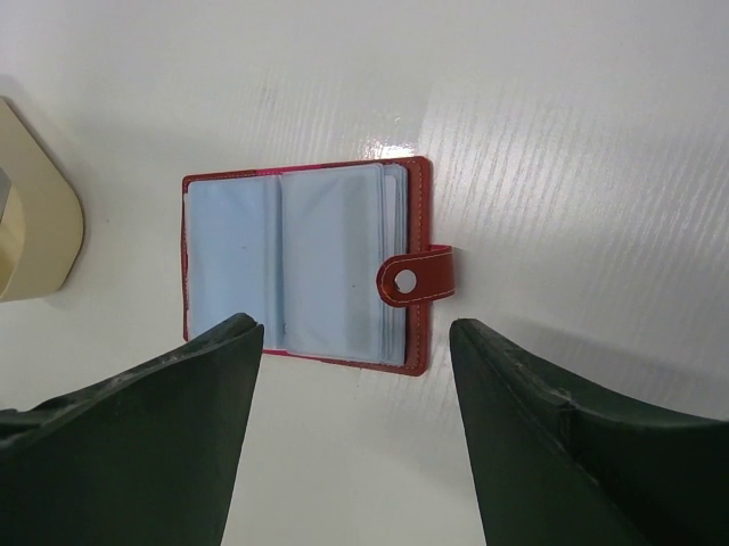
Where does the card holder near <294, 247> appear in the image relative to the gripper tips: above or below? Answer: above
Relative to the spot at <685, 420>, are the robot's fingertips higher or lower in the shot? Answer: higher
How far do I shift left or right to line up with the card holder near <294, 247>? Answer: 3 centimetres left
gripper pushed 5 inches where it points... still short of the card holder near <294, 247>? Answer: no
